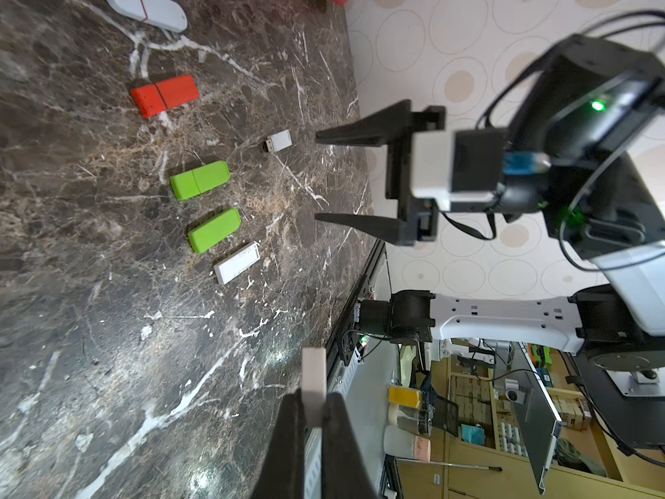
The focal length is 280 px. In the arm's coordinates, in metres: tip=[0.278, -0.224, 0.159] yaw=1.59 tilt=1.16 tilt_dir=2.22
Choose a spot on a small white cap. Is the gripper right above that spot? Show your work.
Small white cap: pixel (314, 371)
Where the gripper would land: (90, 354)
Error right in the image ≈ -0.005 m, ignoring height (the point only appears right of the landing spot because of the viewpoint)
Error up in the image ≈ 0.013 m, ignoring height (the point only appears below the landing spot because of the viewpoint)
Image right, in the arm's axes = (cos(yaw), sin(yaw)) = (cos(1.59), sin(1.59)) = (-0.019, 1.000)
Image up, in the arm's axes = (-sin(yaw), cos(yaw)) = (-1.000, -0.019)
Move = error right × image right + error up × image up = -0.005 × (-0.019, 1.000) + 0.013 × (-1.000, -0.019) = (-0.013, -0.005) m
Goal = tip + move = (0.278, -0.224) + (-0.013, -0.005) = (0.265, -0.229) m
Length of the move = √((-0.013)² + (-0.005)²) = 0.014 m
Lined up (within 0.02 m)? 0.014 < 0.02, so yes
